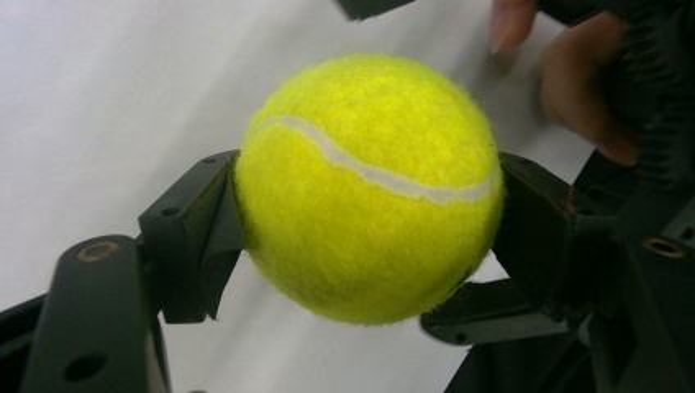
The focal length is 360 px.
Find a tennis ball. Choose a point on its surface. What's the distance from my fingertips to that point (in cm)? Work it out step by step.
Where the fingertips would meet: pixel (363, 181), depth ≈ 10.8 cm
Tennis ball: pixel (367, 176), depth ≈ 6.1 cm
Ahead = object depth - fingertip depth = 6.1 - 10.8 = -4.7 cm
Right of the fingertips ≈ -0.1 cm
Down from the fingertips ≈ 0.1 cm
Total distance = sqrt(ahead^2 + right^2 + down^2) = sqrt((-4.7)^2 + (-0.1)^2 + 0.1^2) = 4.7 cm
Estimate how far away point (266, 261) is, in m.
0.074
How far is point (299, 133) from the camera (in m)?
0.066
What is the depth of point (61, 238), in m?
0.146
